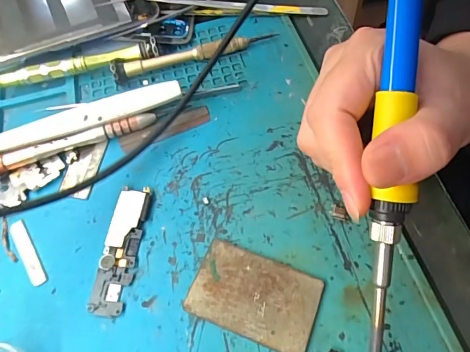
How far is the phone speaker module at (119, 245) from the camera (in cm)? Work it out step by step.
Opposite edges: (136, 190), (104, 316)
Real size ≈ 6.8 cm
Size in the image = √((136 - 104)² + (316 - 190)²) = 130 px
Focal length ≈ 400 px
Distance from the camera = focal length × real size / size in the image = 400 × 6.8 / 130 = 20.9 cm
